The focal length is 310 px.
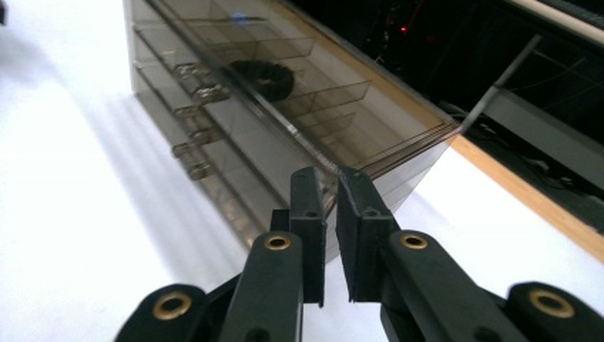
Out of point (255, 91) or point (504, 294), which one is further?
point (504, 294)

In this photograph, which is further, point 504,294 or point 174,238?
point 504,294

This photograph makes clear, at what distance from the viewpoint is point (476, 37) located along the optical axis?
1735mm

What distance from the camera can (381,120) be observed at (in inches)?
9.82

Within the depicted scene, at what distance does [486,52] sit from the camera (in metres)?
1.734

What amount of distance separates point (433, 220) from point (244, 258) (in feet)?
0.594

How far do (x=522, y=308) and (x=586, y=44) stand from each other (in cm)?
103.9

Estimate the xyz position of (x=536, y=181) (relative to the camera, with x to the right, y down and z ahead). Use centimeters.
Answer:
(129.1, 5.3, 168.0)

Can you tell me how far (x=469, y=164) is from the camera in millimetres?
374

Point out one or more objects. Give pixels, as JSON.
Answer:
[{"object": "lid", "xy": [262, 77]}]

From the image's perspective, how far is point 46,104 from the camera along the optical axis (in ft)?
0.826

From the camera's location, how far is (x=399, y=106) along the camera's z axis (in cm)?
23.6

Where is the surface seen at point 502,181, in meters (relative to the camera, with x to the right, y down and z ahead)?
(0.263, 0.013, 0.401)

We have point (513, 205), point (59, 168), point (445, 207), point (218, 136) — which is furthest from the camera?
point (513, 205)

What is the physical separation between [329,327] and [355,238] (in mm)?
140

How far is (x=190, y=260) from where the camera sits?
0.648 ft

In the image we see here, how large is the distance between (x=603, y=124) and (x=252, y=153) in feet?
6.204

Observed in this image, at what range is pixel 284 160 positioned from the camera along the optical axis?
14.8 cm
